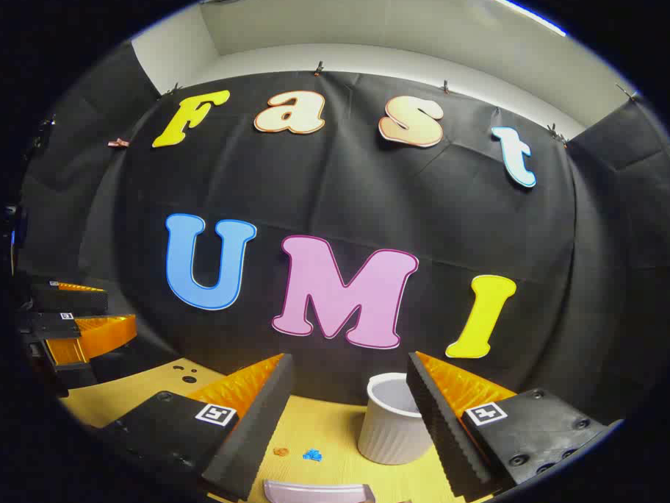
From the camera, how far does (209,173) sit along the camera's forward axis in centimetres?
59.6

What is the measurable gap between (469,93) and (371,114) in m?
0.435

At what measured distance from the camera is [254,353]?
61.6 centimetres

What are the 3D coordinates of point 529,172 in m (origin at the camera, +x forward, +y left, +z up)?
(0.543, -0.643, 0.308)

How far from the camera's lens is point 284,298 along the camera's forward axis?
602 mm

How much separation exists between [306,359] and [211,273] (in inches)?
15.23

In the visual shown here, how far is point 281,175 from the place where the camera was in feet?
1.946

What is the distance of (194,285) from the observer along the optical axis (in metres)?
0.595

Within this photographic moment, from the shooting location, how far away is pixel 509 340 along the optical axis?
55.0cm

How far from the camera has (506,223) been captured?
550mm

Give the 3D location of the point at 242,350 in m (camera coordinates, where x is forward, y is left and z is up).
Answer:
(0.616, 0.284, -0.336)

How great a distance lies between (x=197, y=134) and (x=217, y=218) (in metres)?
0.357

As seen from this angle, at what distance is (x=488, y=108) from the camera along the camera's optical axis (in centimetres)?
55.6

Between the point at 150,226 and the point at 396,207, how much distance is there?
0.732m
